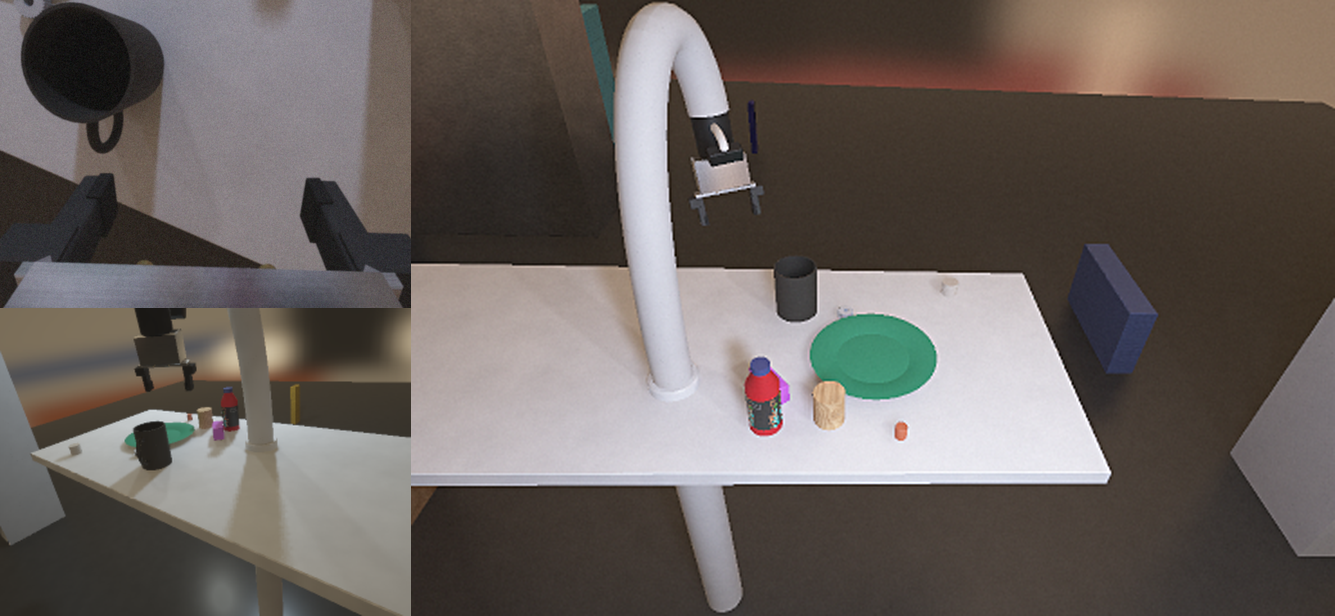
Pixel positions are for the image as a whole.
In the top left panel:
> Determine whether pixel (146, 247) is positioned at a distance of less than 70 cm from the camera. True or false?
false
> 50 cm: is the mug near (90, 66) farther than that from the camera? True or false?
false
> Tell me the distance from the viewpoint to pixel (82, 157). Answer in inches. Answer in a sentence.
Measured from the camera, pixel (82, 157) is 14.8 in away.
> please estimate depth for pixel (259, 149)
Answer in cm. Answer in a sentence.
Measured from the camera, pixel (259, 149) is 35.8 cm away.
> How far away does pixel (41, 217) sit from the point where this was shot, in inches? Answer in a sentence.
In camera coordinates, pixel (41, 217) has a depth of 51.5 in.
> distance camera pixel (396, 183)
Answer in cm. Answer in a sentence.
In this image, the depth of pixel (396, 183) is roughly 35.7 cm.
